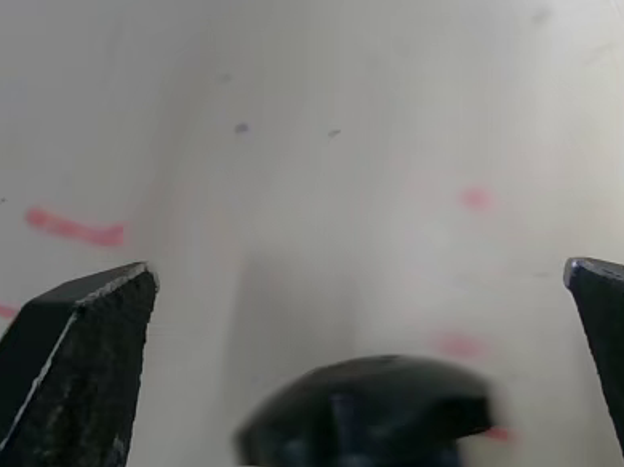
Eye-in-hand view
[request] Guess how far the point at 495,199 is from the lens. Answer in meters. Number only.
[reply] 0.151
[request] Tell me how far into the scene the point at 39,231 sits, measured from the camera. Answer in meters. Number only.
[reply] 0.131
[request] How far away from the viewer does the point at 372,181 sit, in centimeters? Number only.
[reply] 14.7
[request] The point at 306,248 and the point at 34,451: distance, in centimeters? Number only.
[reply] 8.4
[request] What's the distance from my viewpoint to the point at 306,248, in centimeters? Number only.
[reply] 13.9
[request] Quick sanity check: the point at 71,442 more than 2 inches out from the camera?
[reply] Yep
